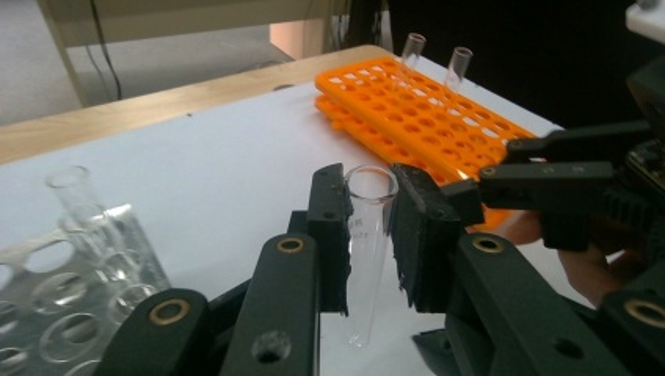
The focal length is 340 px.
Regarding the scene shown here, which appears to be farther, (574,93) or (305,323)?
(574,93)

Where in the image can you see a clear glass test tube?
(366, 235)

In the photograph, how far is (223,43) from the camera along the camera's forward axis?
7.107ft

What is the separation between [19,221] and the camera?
0.837 feet

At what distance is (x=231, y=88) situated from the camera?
0.47 meters

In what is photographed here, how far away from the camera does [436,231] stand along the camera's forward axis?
7.9 cm

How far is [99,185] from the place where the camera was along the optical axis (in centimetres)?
29.1

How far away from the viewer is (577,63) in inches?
32.72

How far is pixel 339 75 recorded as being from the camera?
0.39 meters

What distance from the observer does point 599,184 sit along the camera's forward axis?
0.13m

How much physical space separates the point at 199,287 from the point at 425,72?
0.46 metres

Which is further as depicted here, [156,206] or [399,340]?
[156,206]

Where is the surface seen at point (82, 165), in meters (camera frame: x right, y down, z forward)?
(-0.227, -0.021, 0.306)

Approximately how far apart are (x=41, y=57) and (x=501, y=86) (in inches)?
89.06

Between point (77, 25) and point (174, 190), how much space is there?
4.184 feet

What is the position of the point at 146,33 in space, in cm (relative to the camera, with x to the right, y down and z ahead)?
(-71.1, -59.2, 129.4)

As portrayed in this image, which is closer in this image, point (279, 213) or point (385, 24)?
point (279, 213)

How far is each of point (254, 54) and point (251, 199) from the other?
6.630 ft
